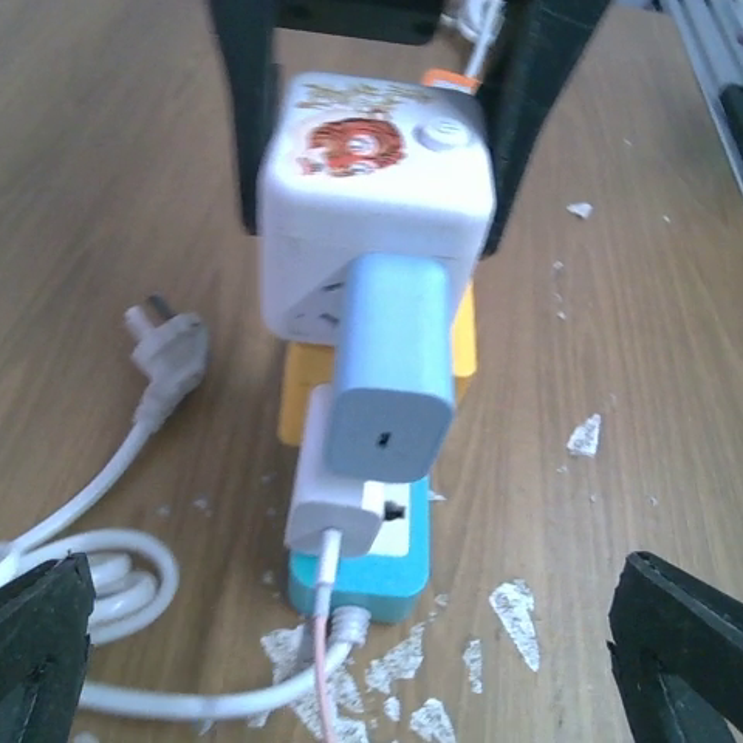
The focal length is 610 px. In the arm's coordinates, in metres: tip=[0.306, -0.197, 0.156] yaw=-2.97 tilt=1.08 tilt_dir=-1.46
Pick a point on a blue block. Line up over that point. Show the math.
Blue block: at (393, 410)
Spot straight below the gripper: (307, 717)
Offset right in the image ≈ 0.012 m
Offset up in the image ≈ 0.044 m
Image right, in the arm's axes = (cos(yaw), sin(yaw)) = (cos(-2.97), sin(-2.97)) = (-0.985, -0.171)
Image up, in the arm's axes = (-sin(yaw), cos(yaw)) = (0.171, -0.985)
Move = offset right · image right + offset up · image up = 0.012 · (-0.985, -0.171) + 0.044 · (0.171, -0.985) = (-0.004, -0.045) m
Target = tip + move = (0.306, -0.197) + (-0.004, -0.045) = (0.302, -0.242) m
Distance to move = √((-0.004)² + (-0.045)²) = 0.045 m
Lined up to begin with (within 0.02 m)? 0.045 ≥ 0.02, so no
